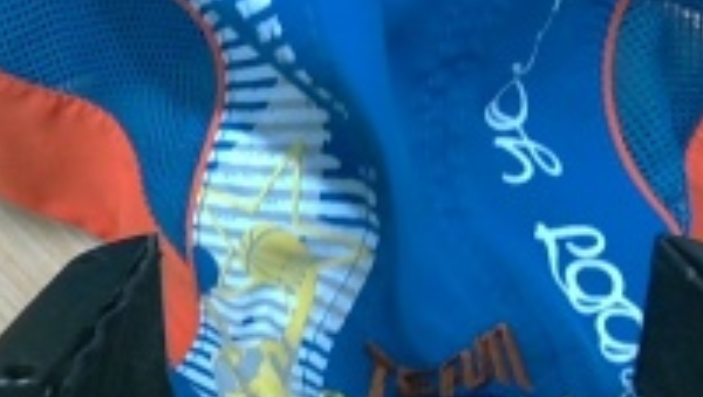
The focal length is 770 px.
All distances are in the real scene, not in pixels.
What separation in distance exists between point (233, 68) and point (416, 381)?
61 mm

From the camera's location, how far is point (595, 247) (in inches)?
5.56

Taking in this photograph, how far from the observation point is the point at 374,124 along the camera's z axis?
0.353 ft

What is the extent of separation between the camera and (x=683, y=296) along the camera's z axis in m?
0.088

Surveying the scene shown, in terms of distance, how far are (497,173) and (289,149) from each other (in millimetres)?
38

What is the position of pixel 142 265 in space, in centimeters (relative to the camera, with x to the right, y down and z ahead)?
(-2.5, 0.8, 9.0)

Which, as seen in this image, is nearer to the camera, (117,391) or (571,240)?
(117,391)

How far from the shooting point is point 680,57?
160mm

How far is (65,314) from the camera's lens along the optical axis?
77mm

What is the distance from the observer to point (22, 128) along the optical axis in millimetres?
175

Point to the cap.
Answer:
[423, 131]

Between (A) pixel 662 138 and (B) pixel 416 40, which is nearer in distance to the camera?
(B) pixel 416 40

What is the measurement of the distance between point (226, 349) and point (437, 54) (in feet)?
0.245

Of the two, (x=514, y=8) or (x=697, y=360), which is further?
(x=514, y=8)

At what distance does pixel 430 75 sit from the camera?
0.413ft

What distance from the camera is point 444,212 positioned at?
0.426 ft

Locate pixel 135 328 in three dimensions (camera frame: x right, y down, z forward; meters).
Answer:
(-0.024, 0.015, 0.085)
